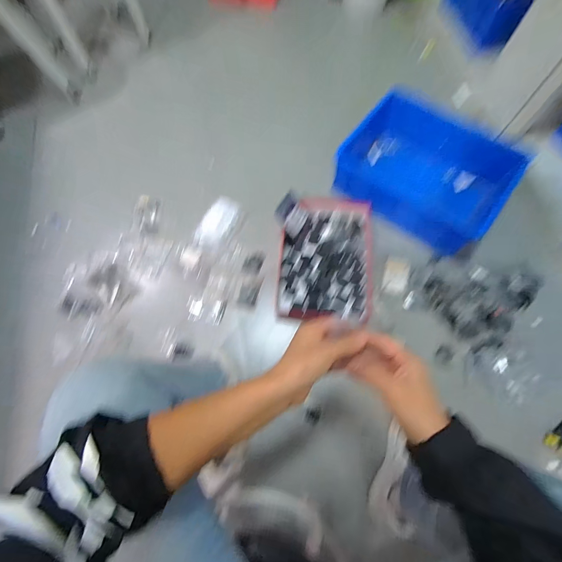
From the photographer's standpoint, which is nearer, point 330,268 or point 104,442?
point 104,442

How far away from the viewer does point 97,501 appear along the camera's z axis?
0.661 ft

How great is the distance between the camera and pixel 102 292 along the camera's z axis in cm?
77.6

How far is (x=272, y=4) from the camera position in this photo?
3.772ft

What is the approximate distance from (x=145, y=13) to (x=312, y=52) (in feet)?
2.17

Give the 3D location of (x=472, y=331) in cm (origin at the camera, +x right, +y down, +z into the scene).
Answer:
(45.7, 12.0, 69.3)

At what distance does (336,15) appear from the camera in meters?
1.17

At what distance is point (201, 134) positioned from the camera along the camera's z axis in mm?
1367

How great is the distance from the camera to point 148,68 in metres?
1.23

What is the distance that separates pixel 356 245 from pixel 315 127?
0.90 m

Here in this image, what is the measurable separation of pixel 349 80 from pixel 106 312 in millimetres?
1354

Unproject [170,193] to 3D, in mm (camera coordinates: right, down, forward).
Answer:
(-491, -392, 1293)

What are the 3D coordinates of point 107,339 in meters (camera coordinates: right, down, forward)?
(-0.431, 0.146, 0.720)

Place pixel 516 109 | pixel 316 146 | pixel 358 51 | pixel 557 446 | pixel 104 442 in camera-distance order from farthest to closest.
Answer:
pixel 316 146 > pixel 358 51 > pixel 516 109 > pixel 557 446 > pixel 104 442

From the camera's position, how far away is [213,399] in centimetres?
25.7

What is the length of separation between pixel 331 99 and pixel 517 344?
4.065 feet

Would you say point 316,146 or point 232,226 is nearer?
point 232,226

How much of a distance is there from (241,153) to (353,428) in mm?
1277

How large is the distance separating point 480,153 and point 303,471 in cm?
95.3

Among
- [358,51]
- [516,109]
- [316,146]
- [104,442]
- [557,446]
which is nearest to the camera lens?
[104,442]

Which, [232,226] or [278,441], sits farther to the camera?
[232,226]

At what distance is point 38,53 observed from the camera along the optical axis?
943mm

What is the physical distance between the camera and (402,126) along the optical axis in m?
0.83
